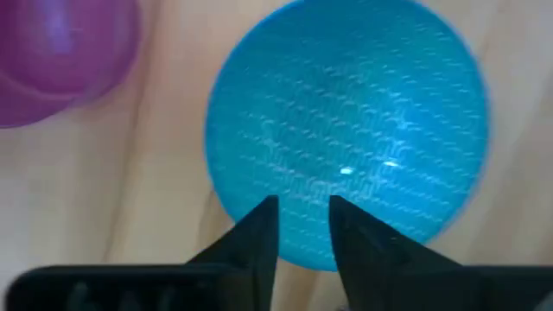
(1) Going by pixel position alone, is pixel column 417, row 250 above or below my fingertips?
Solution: Below
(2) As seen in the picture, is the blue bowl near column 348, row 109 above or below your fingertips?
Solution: Above
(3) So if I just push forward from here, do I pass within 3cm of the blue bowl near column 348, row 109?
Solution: No
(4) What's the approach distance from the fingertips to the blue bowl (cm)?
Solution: Approximately 8.0cm
